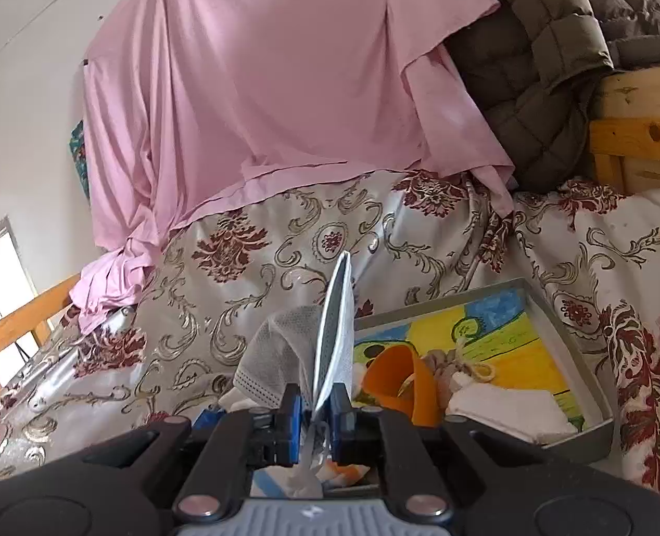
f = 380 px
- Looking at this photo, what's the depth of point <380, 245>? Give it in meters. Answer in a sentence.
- The camera sees point <380, 245> at a depth of 0.556 meters.
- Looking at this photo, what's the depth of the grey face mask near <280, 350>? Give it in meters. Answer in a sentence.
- The camera sees the grey face mask near <280, 350> at a depth of 0.169 meters.
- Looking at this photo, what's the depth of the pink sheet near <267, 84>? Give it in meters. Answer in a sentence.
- The camera sees the pink sheet near <267, 84> at a depth of 0.935 meters.
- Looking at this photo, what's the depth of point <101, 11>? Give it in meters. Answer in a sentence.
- The camera sees point <101, 11> at a depth of 0.959 meters.
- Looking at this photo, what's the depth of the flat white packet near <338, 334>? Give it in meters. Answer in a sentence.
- The camera sees the flat white packet near <338, 334> at a depth of 0.143 meters.
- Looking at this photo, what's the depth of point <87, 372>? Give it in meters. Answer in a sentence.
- The camera sees point <87, 372> at a depth of 0.496 meters.
